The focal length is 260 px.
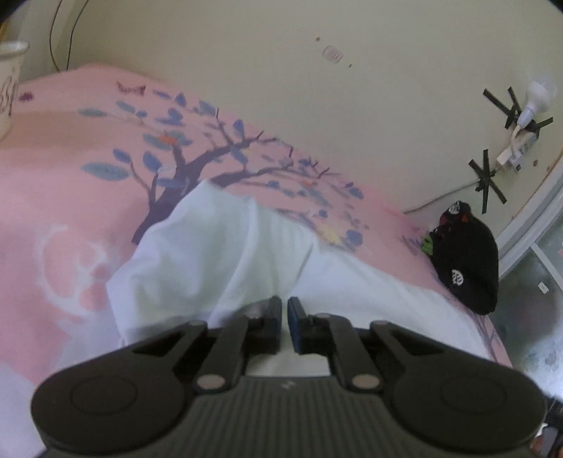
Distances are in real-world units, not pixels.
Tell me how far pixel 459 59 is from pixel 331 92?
0.31 metres

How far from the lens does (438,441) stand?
3.6cm

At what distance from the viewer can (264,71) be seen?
16.19 inches

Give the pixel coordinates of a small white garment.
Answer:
(225, 257)

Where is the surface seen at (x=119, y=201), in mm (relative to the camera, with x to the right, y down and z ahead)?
(-129, -31, 169)

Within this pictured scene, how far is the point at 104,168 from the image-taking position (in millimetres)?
180

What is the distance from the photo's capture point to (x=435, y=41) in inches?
13.76

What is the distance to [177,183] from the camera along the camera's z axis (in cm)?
22.7

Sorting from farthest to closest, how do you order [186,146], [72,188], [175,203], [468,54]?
[468,54]
[186,146]
[175,203]
[72,188]

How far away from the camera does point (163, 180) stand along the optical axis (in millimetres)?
218

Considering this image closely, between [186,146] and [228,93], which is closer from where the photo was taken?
[186,146]

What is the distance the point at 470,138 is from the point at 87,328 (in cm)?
72.8

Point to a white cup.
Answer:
[10,84]

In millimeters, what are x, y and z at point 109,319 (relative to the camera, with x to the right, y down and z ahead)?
(-94, 41, 110)

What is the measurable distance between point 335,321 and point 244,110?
0.47 m

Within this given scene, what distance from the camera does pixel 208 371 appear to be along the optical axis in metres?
0.06

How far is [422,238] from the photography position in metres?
0.61

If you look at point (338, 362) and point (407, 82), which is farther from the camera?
point (407, 82)

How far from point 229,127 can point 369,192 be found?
34.4cm
